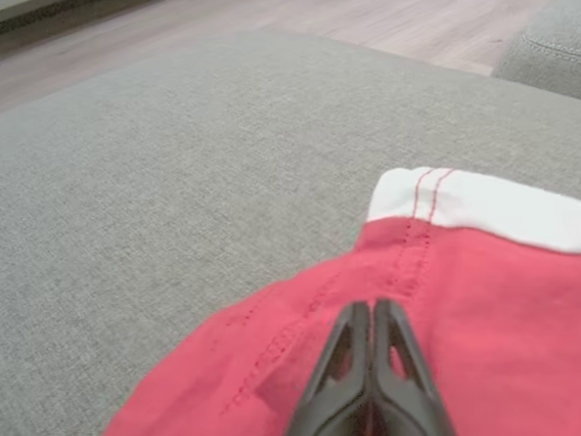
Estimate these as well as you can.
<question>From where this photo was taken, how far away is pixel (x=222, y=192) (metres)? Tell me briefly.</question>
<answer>The camera sees pixel (x=222, y=192) at a depth of 0.250 metres.</answer>
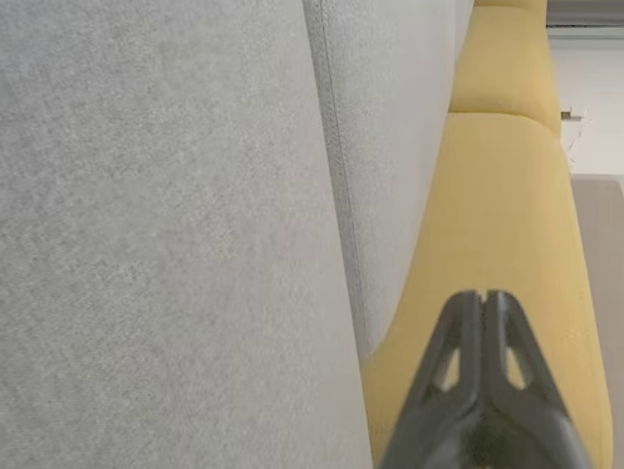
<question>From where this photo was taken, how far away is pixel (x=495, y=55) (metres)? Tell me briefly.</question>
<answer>The camera sees pixel (x=495, y=55) at a depth of 2.028 metres.</answer>
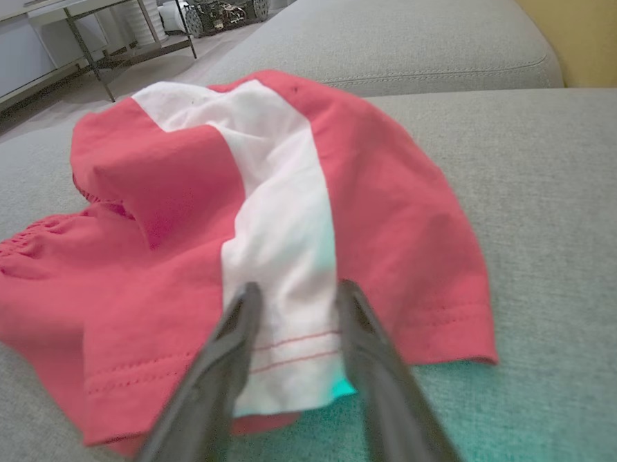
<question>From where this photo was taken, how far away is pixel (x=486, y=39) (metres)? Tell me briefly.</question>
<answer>The camera sees pixel (x=486, y=39) at a depth of 0.477 metres.</answer>
